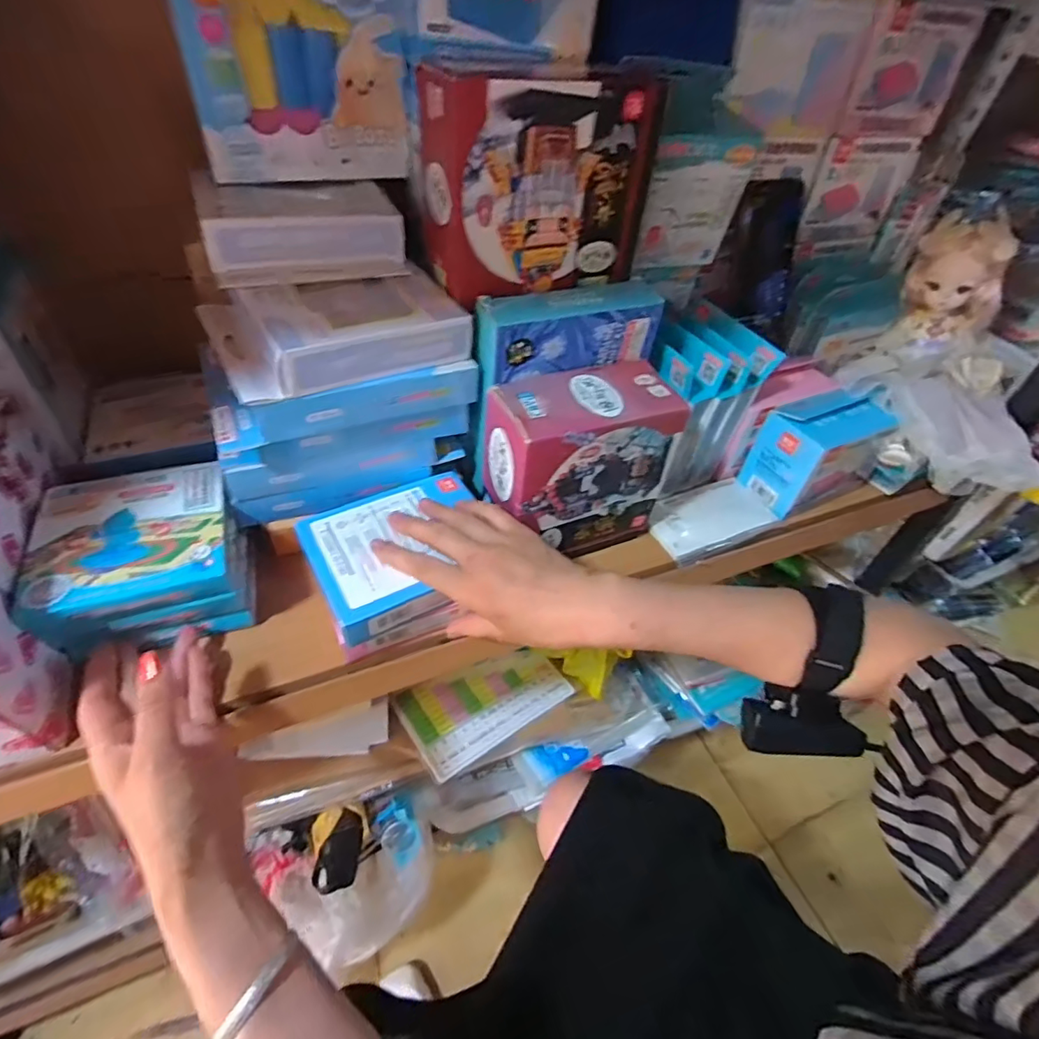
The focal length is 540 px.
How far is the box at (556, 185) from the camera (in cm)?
38.3
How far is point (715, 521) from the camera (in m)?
0.54
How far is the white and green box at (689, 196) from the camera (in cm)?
45.2
